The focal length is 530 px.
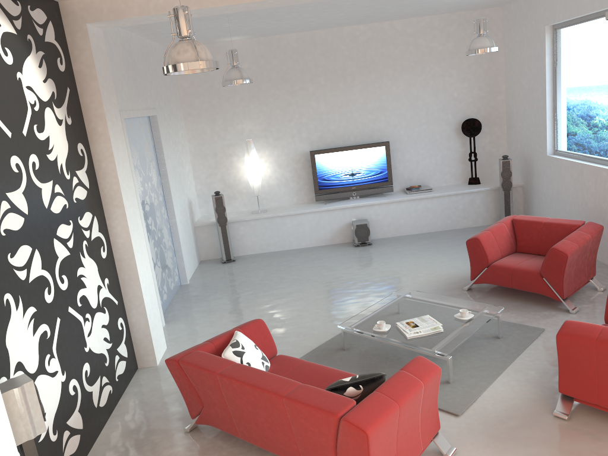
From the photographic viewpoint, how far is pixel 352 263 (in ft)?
25.6

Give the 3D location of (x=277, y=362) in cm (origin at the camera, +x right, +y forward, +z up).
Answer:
(-21, 428, -109)

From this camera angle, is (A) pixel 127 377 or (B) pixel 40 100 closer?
(B) pixel 40 100

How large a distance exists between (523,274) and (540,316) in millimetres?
479

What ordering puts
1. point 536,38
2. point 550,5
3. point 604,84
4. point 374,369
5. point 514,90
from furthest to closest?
point 514,90 → point 536,38 → point 550,5 → point 604,84 → point 374,369

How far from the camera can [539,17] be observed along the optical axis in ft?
24.4

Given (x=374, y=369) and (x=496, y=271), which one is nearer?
(x=374, y=369)

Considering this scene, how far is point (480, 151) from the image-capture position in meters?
9.21

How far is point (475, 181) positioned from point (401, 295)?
13.9 ft

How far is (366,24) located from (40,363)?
724 cm

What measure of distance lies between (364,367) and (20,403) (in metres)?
2.86

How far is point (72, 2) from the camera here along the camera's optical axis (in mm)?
4534

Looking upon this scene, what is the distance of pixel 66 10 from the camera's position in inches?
179

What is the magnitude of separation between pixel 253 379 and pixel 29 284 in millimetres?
1633

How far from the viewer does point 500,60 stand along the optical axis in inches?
348

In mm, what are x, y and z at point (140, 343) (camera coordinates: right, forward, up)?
(-1646, 5298, -1162)

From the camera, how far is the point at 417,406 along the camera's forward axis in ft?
10.8

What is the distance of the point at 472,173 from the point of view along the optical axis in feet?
29.8

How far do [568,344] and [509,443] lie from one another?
0.80 meters

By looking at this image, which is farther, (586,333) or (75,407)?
(75,407)

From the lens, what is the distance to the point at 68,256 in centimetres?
414

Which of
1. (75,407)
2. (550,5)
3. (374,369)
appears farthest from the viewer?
(550,5)

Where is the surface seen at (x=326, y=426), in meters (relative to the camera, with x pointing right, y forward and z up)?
(0.13, 2.99, -1.13)
